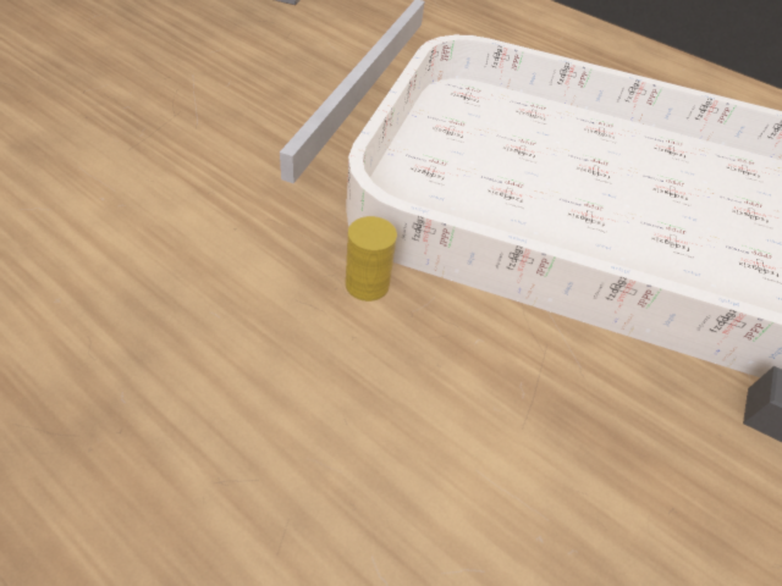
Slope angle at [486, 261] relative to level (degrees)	90
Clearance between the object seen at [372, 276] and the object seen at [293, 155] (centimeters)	7.9
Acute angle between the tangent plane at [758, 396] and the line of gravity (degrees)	0
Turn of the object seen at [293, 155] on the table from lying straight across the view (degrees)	70
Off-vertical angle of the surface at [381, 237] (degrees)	90
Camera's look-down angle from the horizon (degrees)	49
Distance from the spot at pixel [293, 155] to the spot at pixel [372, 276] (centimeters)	10.3
